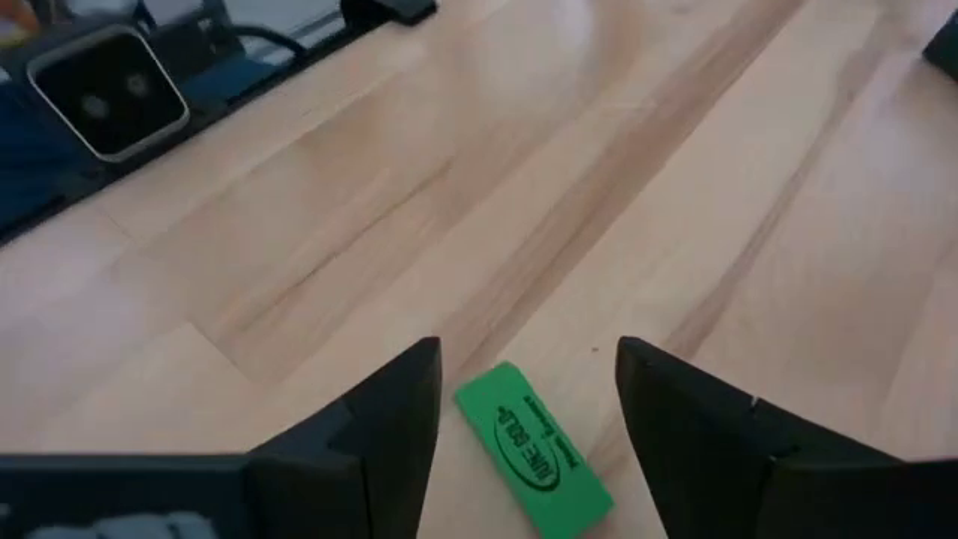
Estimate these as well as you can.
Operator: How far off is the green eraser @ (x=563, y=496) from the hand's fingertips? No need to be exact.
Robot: The separation between the fingertips and the green eraser @ (x=563, y=496) measures 4 cm.
